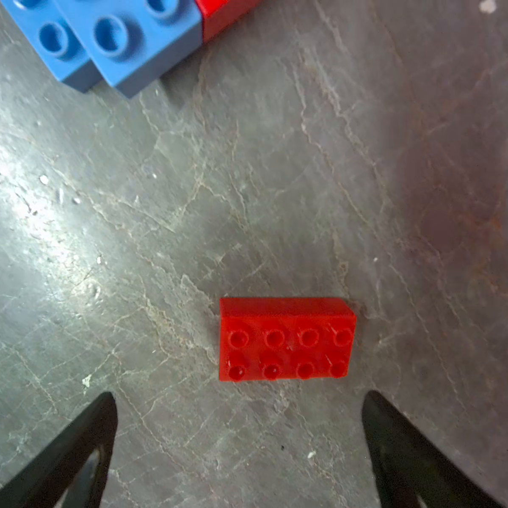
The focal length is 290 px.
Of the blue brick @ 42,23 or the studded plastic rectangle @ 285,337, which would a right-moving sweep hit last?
the studded plastic rectangle
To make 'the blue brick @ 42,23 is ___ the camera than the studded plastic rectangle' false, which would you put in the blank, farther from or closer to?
farther from
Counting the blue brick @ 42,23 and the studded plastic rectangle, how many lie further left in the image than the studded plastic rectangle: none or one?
one
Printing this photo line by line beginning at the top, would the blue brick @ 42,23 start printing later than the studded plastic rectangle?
no
